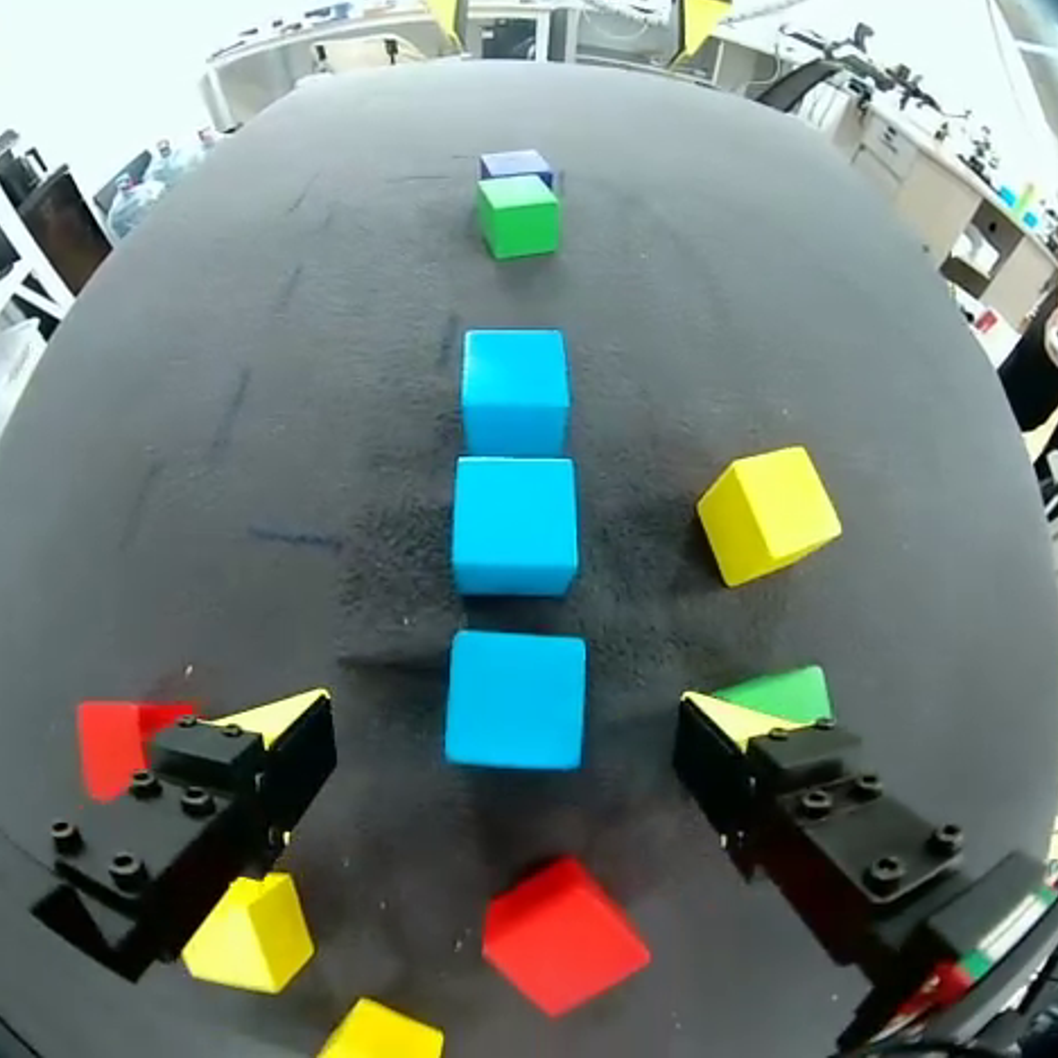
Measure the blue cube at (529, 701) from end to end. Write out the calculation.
True size: about 3.0 cm
Opposite edges: (447, 696), (583, 705)
Size in pixels = sqrt((583 - 447)^2 + (705 - 696)^2) = 136 px
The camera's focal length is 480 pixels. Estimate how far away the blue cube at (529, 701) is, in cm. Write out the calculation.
Depth = focal length * true size / size in pixels = 480 * 3.0 / 136 = 10.6 cm
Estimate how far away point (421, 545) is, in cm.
14.6
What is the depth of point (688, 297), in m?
0.191
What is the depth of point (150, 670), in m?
0.128
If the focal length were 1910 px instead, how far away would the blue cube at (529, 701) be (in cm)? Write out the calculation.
Depth = focal length * true size / size in pixels = 1910 * 3.0 / 136 = 42.1 cm
